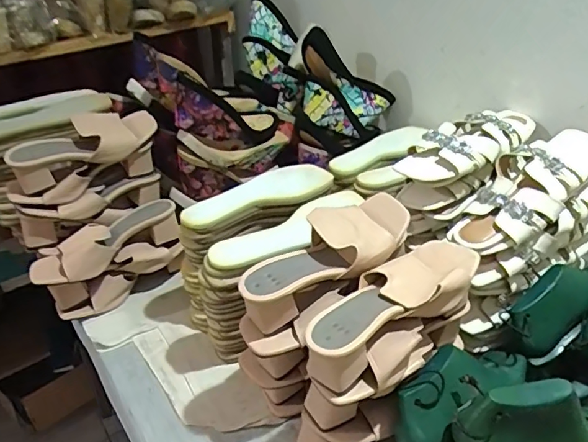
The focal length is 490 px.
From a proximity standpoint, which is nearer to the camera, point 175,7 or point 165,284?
point 165,284

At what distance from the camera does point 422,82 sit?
92.0cm

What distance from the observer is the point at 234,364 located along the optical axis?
0.74 m

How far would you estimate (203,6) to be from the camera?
44.14 inches

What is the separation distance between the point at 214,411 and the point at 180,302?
0.750ft

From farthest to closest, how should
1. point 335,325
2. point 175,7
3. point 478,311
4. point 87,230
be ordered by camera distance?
point 175,7 → point 87,230 → point 478,311 → point 335,325

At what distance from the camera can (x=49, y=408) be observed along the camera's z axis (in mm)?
1386

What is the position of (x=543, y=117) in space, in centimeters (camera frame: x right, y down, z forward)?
(37.5, -15.5, 74.5)

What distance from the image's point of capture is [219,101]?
0.78m

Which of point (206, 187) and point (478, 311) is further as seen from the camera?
point (206, 187)

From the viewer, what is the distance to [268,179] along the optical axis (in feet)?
2.52

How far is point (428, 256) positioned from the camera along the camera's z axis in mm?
585

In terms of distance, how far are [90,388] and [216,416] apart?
3.056 feet

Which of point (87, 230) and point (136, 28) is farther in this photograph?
point (136, 28)

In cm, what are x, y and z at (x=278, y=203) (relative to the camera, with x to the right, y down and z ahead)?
(-2.3, -2.6, 74.0)

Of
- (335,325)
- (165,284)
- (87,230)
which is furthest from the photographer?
(165,284)

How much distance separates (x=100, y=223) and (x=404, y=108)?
24.46 inches

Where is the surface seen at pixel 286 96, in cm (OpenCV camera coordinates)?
(-1.5, -24.5, 97.5)

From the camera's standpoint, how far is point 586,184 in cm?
65.1

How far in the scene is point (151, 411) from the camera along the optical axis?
66.5 cm

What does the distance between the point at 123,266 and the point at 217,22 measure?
71.2 cm

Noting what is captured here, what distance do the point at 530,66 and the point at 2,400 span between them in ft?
4.89

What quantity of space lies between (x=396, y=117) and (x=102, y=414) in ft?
3.84
